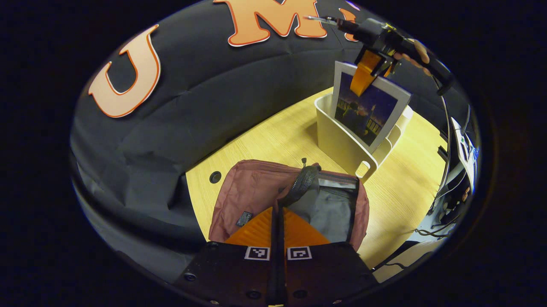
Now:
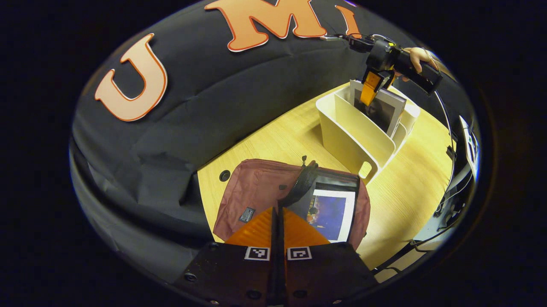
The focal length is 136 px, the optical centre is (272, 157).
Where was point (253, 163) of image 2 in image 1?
[250, 164]
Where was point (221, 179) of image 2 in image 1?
[211, 181]
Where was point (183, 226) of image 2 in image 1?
[173, 231]
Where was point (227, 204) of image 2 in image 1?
[221, 207]
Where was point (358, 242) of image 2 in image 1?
[359, 242]
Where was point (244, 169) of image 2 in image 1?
[240, 170]
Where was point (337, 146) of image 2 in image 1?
[334, 146]
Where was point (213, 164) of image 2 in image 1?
[203, 165]
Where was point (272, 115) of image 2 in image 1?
[265, 114]
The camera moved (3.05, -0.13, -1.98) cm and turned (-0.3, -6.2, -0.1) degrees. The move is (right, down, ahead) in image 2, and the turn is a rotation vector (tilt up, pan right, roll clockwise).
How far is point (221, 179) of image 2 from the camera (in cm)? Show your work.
In image 1: (211, 181)
Lens distortion: too large to triangulate
Estimated depth ≈ 56.3 cm
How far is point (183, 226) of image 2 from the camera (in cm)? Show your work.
In image 1: (173, 231)
Lens distortion: too large to triangulate
Estimated depth ≈ 48.1 cm
